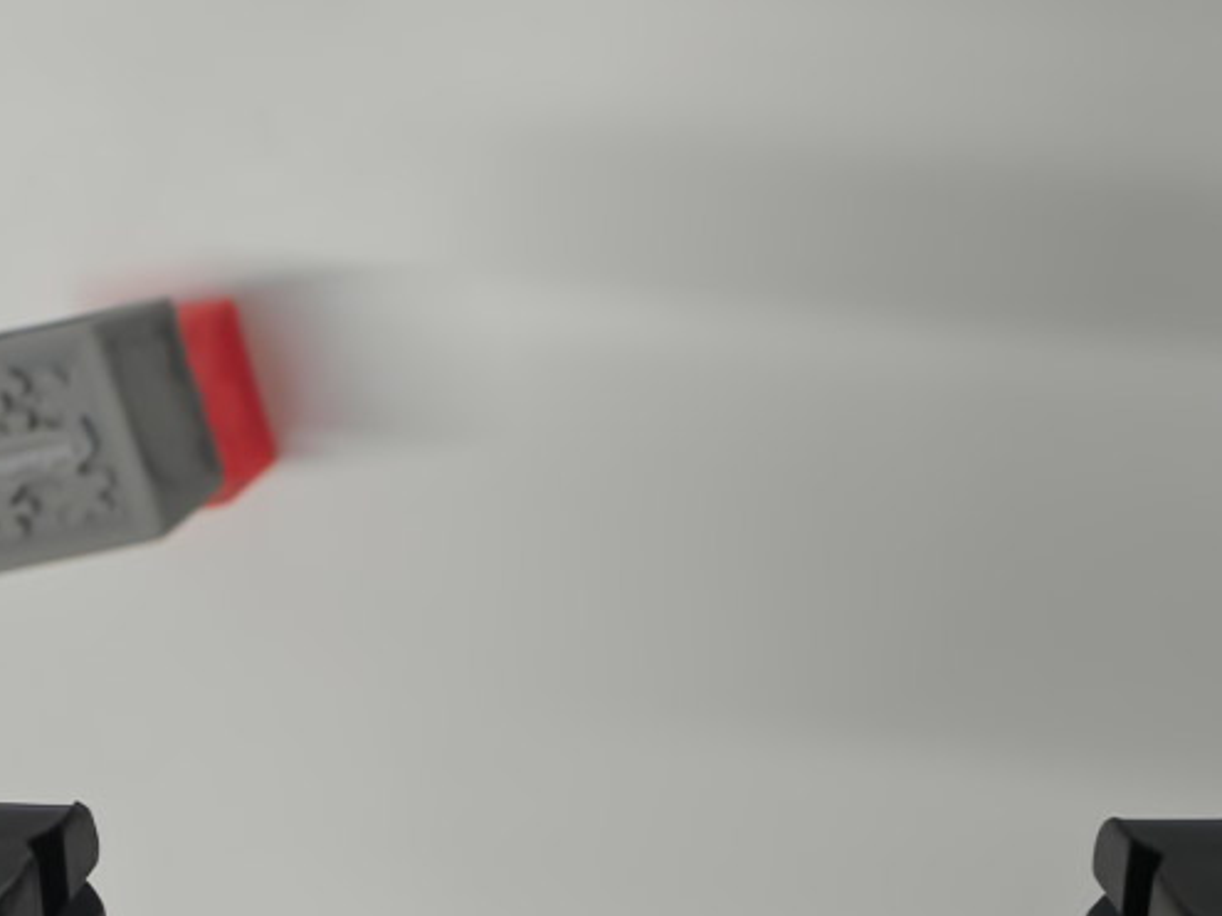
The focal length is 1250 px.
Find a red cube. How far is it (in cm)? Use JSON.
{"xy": [235, 393], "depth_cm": 38.3}
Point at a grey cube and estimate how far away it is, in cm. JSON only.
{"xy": [43, 435], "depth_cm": 29.8}
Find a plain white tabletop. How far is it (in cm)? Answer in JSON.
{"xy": [798, 608], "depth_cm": 41.7}
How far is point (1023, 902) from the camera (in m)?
0.444
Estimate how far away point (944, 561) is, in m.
0.412
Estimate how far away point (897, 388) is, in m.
0.397
